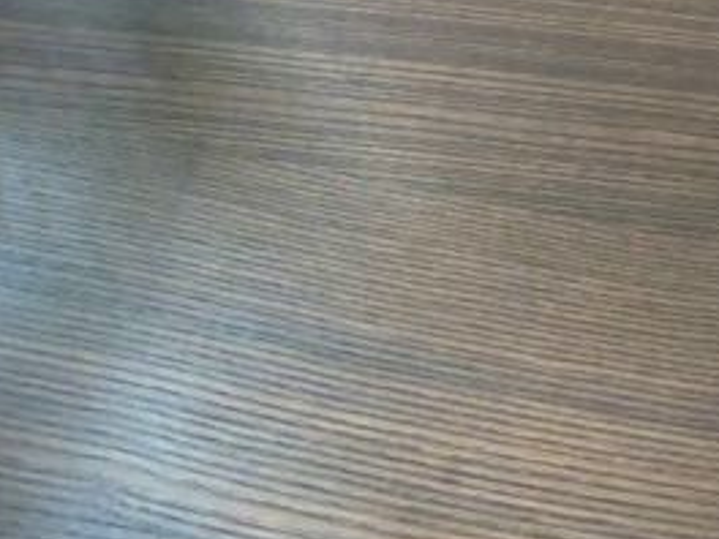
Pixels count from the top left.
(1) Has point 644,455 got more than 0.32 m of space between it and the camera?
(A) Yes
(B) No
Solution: B
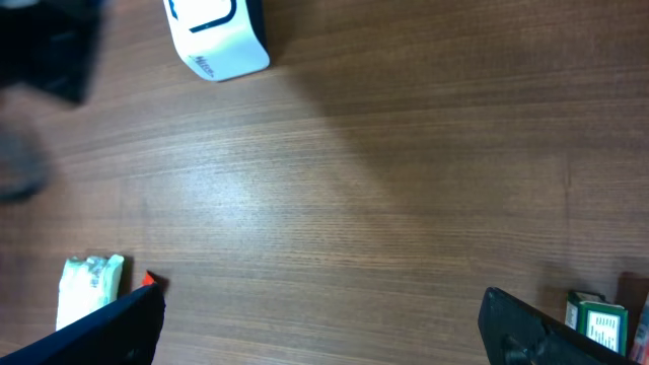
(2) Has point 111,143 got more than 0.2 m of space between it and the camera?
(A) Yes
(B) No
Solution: A
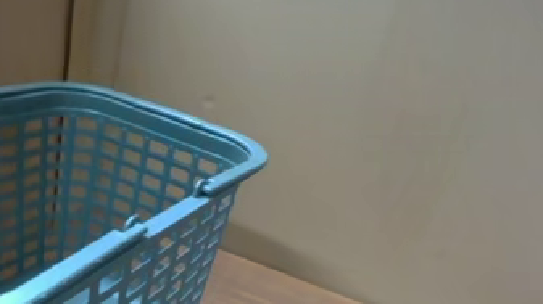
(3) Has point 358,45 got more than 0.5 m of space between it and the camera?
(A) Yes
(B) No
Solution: A
